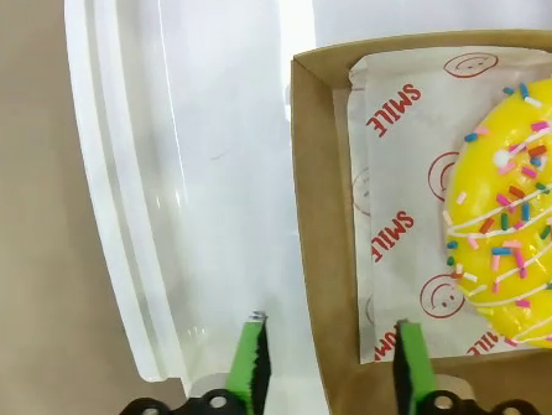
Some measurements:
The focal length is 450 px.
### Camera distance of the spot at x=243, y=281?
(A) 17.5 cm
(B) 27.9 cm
A

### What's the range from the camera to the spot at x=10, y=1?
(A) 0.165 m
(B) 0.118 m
A

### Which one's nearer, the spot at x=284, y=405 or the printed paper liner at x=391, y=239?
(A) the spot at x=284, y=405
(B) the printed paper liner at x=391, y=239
B

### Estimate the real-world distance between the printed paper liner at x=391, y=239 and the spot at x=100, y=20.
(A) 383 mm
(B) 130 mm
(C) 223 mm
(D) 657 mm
B

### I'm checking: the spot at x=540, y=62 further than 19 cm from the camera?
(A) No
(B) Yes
A

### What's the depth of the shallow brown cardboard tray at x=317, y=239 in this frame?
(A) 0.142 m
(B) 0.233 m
A

